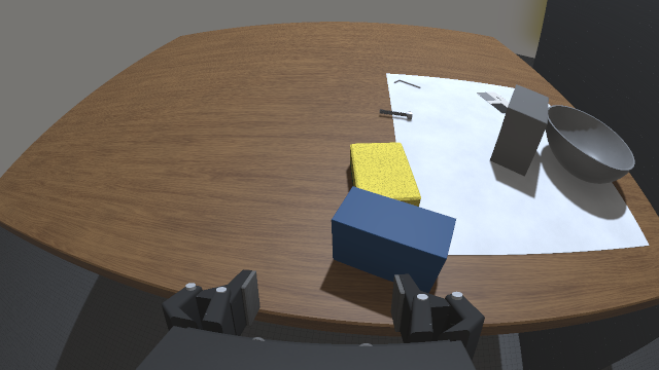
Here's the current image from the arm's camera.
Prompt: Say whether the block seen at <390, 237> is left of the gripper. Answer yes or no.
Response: No

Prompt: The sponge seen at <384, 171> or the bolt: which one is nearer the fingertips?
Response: The sponge

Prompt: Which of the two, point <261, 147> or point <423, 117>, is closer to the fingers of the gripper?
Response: Point <261, 147>

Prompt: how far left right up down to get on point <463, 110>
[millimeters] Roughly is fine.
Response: Right 218 millimetres / up 130 millimetres

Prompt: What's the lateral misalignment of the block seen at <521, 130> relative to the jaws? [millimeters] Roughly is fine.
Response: Right 231 millimetres

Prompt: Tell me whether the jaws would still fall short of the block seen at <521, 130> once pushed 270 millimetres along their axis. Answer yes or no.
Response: No

